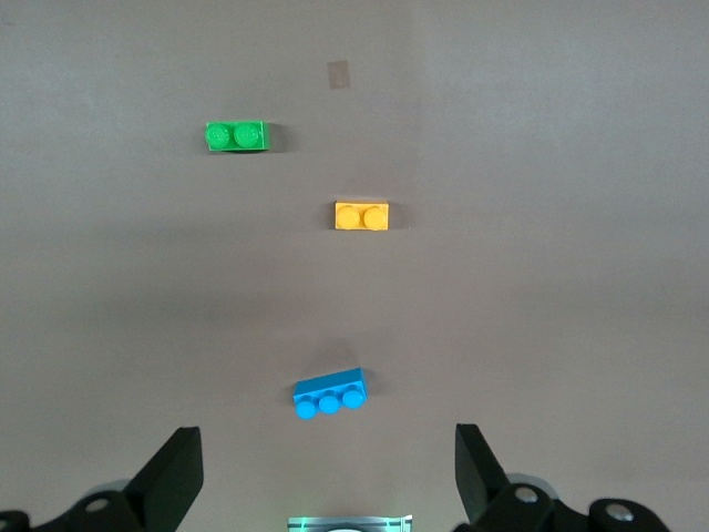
Sideways distance, fingertips to the block near (x=324, y=394)?
Something like 3.5 cm to the left.
lateral/vertical alignment correction for the small orange-yellow plastic two-stud brick near (x=352, y=215)
Go 0.4 cm to the right and 9.6 cm up.
Would moving the gripper 20 cm in its pointing direction leave it still before the small orange-yellow plastic two-stud brick near (x=352, y=215)?
yes
